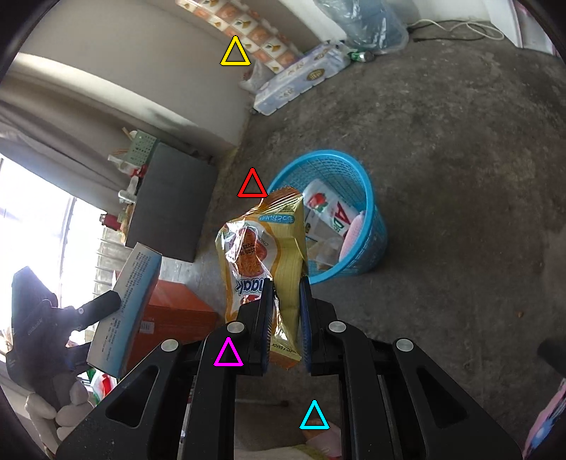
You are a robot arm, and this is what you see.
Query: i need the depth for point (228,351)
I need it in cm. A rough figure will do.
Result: About 7 cm.
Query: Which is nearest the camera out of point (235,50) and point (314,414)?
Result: The closer one is point (314,414).
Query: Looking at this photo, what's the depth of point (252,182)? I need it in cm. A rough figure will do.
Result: 93 cm.
